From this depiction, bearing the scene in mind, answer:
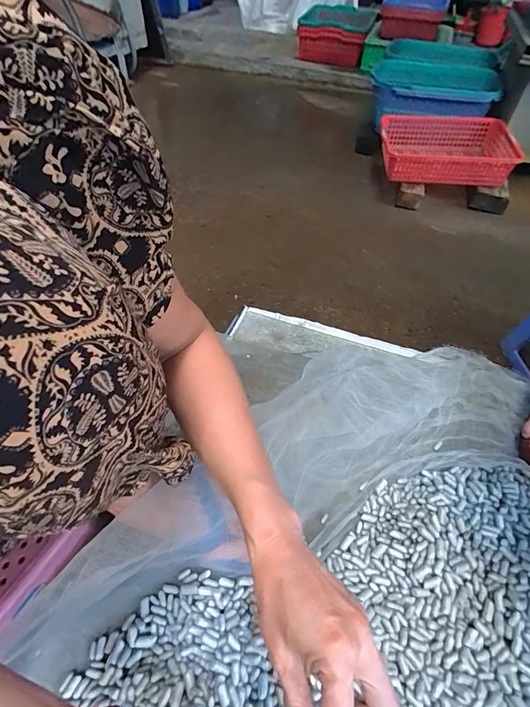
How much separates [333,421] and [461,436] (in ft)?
0.664

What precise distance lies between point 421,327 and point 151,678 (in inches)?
32.30

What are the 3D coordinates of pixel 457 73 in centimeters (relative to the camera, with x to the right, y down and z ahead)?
(76.7, -110.9, 153.4)

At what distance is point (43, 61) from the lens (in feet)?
0.450

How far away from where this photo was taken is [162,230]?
0.702 ft

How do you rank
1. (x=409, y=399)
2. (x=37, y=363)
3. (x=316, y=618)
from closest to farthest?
(x=37, y=363), (x=316, y=618), (x=409, y=399)

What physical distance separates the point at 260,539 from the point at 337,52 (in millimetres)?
2523

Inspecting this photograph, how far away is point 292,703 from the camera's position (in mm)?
229

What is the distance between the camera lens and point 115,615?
0.396 m

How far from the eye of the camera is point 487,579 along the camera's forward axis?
0.405 metres

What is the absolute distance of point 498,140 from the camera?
1.329m

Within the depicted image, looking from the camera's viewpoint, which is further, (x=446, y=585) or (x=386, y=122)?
(x=386, y=122)

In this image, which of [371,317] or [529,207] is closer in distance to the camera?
[371,317]

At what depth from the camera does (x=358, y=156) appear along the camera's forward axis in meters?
1.531

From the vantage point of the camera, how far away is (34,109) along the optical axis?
5.59 inches

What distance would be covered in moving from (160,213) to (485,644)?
0.495 m

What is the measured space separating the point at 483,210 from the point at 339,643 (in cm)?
144.2

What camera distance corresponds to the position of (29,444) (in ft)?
0.401

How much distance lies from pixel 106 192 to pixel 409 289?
95.8 centimetres

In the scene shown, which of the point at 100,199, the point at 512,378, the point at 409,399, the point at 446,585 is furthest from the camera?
the point at 512,378

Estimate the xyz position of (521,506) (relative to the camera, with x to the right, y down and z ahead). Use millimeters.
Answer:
(315, 189, 452)

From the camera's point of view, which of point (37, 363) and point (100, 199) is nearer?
point (37, 363)

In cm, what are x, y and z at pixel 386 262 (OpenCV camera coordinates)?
(34.8, -25.6, 107.8)
